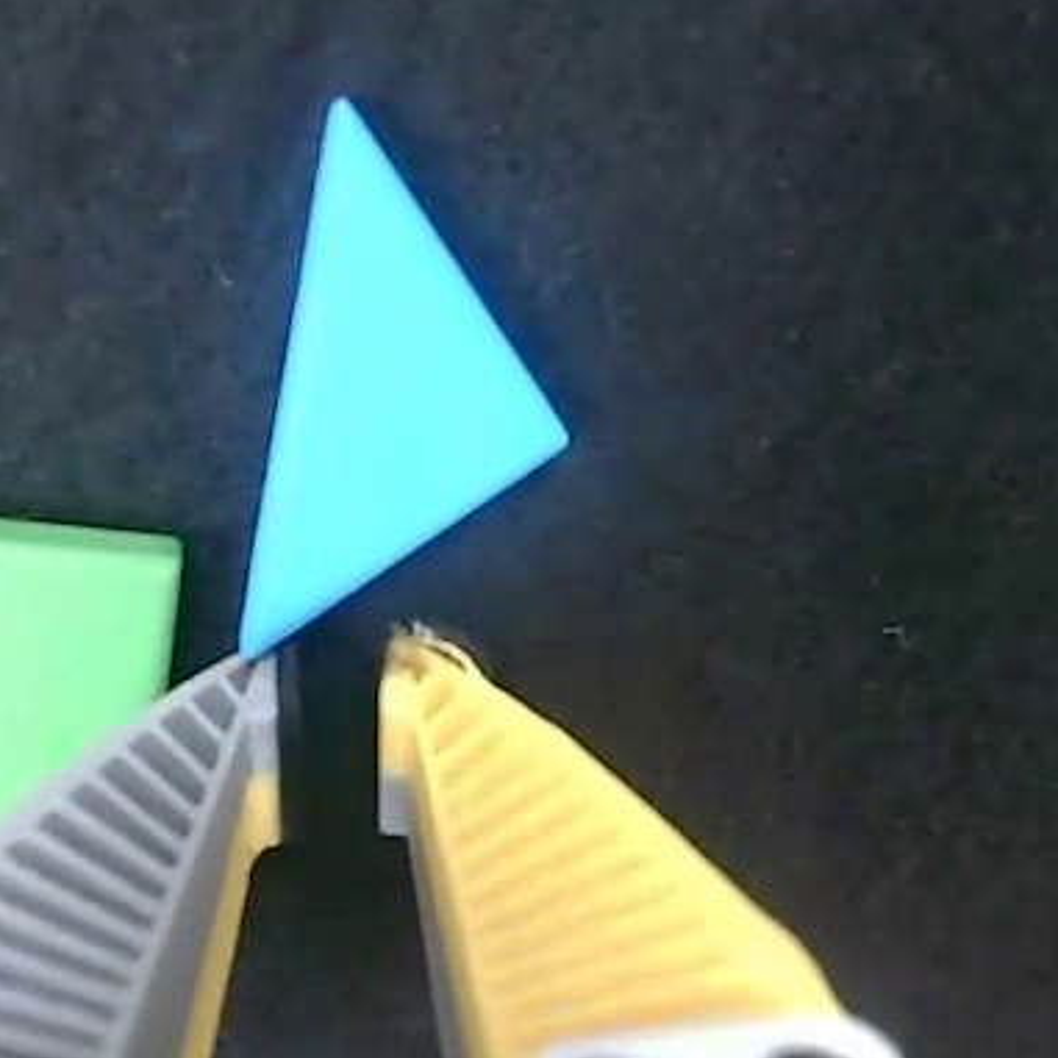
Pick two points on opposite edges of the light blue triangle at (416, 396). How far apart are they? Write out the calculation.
Actual size ≈ 2.4 cm
Edges: (280, 373), (562, 422)
Size in pixels = √((562 − 280)² + (422 − 373)²) = 286 px
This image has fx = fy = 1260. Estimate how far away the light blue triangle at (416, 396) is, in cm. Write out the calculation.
Depth = focal length × actual size ÷ size in pixels = 1260 × 2.4 ÷ 286 = 10.6 cm
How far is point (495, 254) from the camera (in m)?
0.11
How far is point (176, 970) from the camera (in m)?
0.09
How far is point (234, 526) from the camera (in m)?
0.12
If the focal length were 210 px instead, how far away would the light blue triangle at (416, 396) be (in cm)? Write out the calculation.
Depth = focal length × actual size ÷ size in pixels = 210 × 2.4 ÷ 286 = 1.8 cm
